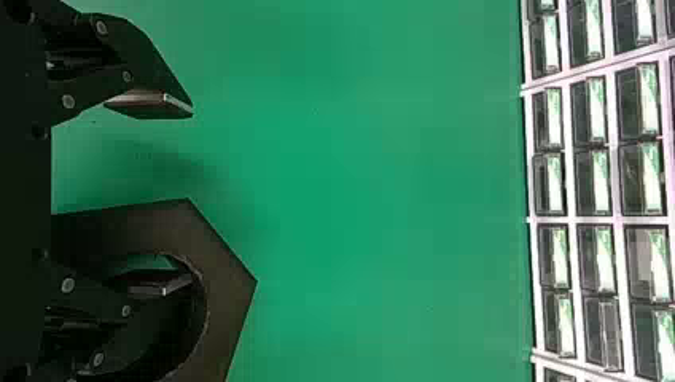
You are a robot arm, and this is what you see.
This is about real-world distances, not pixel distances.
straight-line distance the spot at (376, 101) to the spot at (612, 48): 11 in
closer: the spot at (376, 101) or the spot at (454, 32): the spot at (376, 101)
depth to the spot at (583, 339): 15 in
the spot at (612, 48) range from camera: 14 in
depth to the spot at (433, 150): 13 in
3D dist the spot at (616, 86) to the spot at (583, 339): 11 in
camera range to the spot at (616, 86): 14 in
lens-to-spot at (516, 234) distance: 16 in
